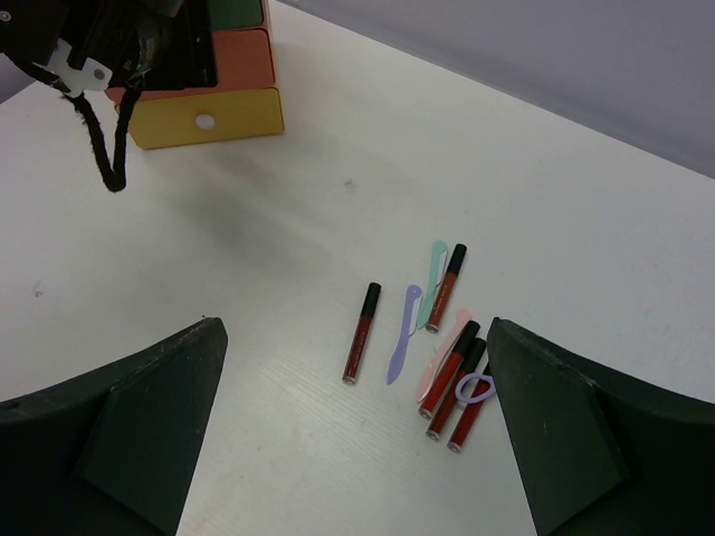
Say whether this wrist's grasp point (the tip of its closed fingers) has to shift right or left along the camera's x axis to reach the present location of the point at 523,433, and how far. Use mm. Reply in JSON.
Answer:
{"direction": "right", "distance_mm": 45}

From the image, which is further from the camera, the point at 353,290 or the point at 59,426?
the point at 353,290

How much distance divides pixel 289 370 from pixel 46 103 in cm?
51.4

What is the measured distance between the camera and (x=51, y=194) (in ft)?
1.691

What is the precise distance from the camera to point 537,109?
58.8cm

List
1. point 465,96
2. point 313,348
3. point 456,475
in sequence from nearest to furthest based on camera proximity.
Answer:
point 456,475 → point 313,348 → point 465,96

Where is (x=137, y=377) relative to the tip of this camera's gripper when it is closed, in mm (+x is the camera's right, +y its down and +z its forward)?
(-45, 3, -57)

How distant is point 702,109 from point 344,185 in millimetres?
428

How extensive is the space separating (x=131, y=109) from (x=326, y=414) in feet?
0.968

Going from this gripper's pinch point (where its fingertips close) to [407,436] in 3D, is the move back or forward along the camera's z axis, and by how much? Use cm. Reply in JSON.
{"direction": "forward", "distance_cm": 23.6}

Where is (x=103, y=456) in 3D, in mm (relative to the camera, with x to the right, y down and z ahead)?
(-46, 35, 80)

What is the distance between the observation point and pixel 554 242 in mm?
484

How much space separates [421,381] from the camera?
0.408 meters

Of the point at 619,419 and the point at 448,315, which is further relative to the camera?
the point at 448,315

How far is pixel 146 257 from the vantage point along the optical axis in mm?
473

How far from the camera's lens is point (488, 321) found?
43.8cm

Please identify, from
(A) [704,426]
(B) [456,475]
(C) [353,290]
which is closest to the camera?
(A) [704,426]

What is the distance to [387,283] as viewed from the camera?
45.9 cm

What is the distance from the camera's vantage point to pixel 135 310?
17.42 inches

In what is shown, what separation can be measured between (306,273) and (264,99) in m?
0.212

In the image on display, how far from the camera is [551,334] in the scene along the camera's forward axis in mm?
431

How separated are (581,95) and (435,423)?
474 mm

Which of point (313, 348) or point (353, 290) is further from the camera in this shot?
point (353, 290)

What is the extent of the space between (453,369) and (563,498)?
317mm

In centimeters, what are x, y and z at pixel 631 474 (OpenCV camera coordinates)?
(4.5, 3.4, 7.0)

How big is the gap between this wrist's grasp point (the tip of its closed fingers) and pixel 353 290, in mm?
306

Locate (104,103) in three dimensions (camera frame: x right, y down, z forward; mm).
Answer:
(-339, -222, 594)
